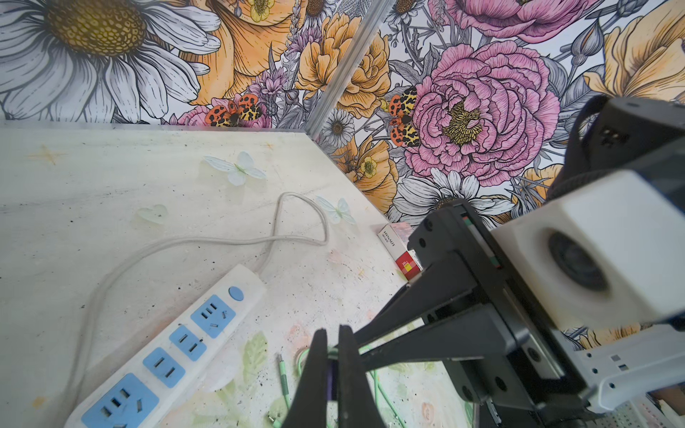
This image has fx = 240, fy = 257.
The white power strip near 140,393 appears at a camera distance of 193 millimetres.
